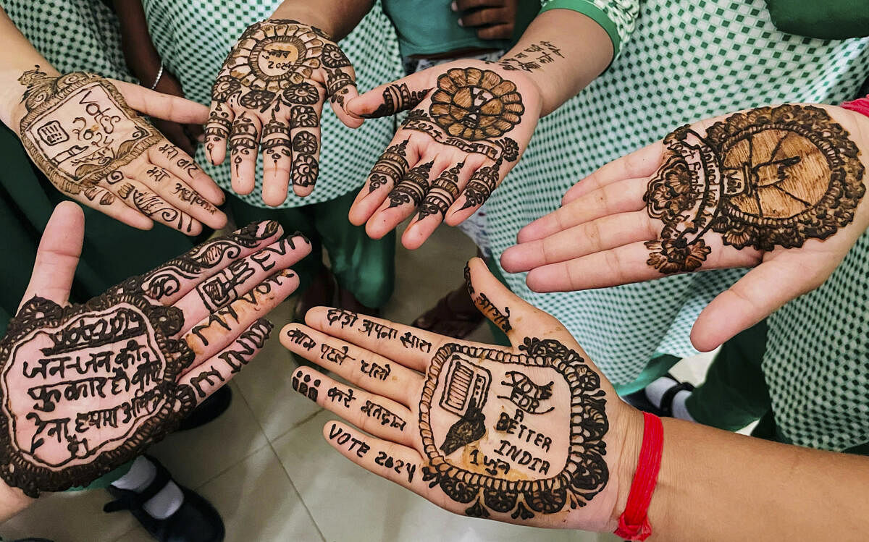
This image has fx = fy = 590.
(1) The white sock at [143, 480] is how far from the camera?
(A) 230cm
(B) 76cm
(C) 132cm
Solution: B
